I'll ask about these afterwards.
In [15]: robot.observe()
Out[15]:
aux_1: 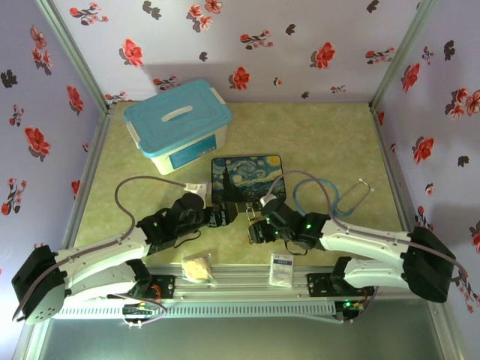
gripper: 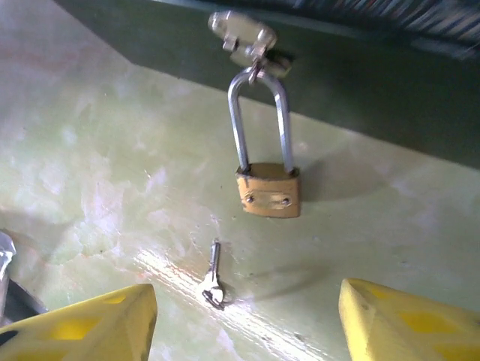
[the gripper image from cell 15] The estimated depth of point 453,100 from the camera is 83 millimetres.
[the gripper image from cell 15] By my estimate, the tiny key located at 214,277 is 162 millimetres from the camera.
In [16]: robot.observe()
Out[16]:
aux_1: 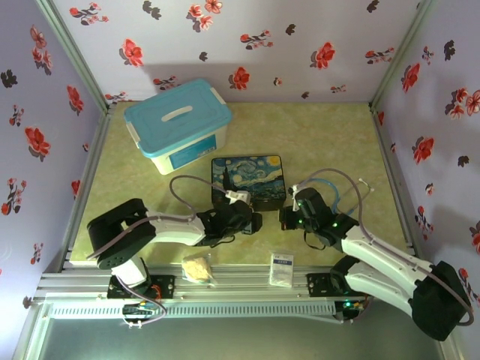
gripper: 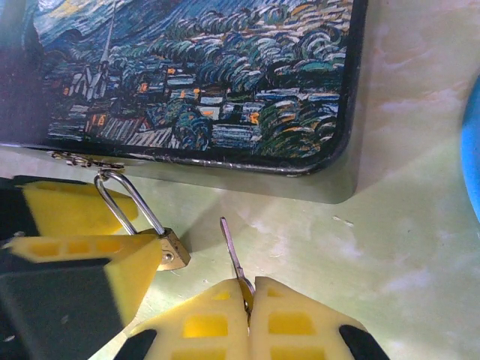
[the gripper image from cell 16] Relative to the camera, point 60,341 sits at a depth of 111 millimetres.
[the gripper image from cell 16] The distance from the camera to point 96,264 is 114 millimetres.
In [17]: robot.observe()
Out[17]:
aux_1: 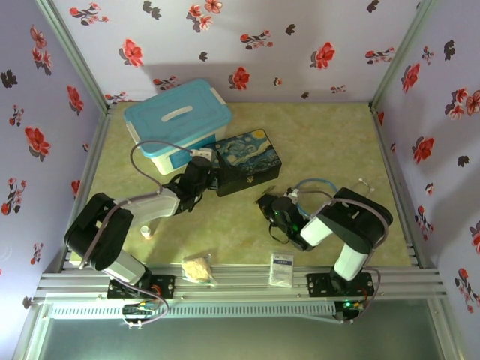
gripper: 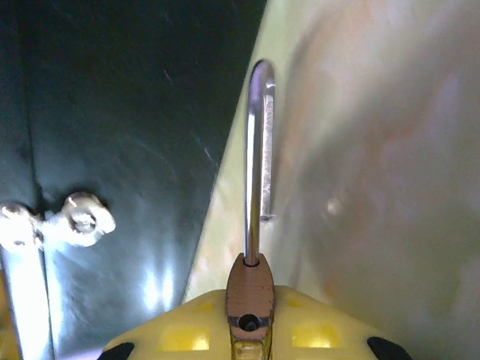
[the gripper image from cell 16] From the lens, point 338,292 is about 148 millimetres away.
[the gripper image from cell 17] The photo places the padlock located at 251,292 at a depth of 79 millimetres.
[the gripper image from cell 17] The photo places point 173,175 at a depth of 127 millimetres.
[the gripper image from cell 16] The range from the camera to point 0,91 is 157 millimetres.
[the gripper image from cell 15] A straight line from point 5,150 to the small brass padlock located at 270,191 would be 213 millimetres long.
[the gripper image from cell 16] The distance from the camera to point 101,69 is 125 millimetres.
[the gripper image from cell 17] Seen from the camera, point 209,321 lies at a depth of 72 millimetres.
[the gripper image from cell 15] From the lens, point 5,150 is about 221 millimetres away.
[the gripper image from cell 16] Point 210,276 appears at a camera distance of 179 millimetres.
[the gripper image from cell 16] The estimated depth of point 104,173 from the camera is 150 millimetres.
